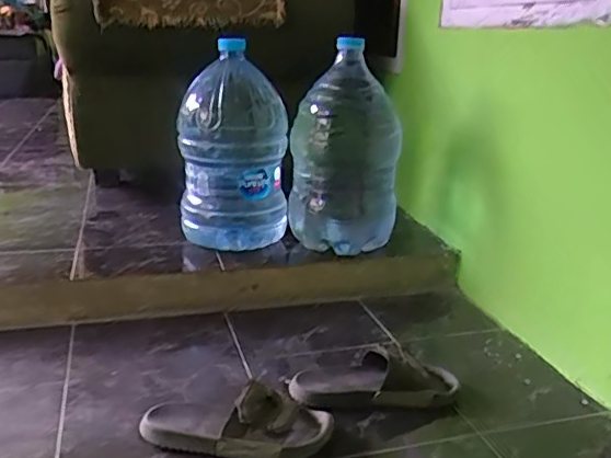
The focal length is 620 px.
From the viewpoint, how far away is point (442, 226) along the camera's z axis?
1.355m

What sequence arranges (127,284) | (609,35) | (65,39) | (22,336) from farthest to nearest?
(65,39) > (127,284) > (22,336) > (609,35)

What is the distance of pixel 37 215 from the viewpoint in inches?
56.32

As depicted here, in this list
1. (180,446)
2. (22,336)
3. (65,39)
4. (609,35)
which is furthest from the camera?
(65,39)

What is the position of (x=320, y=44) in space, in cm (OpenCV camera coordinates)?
(3.5, -43.3, 144.9)

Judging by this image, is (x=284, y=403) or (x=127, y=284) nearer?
(x=284, y=403)

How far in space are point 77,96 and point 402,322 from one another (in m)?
0.924

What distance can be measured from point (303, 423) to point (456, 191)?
0.640 meters

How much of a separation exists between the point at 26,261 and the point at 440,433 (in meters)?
0.832

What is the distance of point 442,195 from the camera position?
1.345m

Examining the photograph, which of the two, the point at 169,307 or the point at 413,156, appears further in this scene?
the point at 413,156

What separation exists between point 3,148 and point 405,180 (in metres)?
1.511

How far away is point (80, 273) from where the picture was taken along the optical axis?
1.190 metres

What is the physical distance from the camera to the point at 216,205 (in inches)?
50.77

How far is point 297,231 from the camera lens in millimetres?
1313

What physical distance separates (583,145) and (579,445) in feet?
1.519

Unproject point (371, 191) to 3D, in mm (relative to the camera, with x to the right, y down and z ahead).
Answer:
(134, -76, 1246)

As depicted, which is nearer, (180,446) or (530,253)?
(180,446)

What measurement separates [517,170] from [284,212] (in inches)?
19.03

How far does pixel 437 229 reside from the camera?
53.90 inches

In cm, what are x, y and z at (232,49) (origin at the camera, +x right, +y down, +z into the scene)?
(-14.4, -35.3, 121.9)

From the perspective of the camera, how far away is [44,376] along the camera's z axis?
3.231 ft

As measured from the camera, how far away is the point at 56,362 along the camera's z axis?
3.306 ft
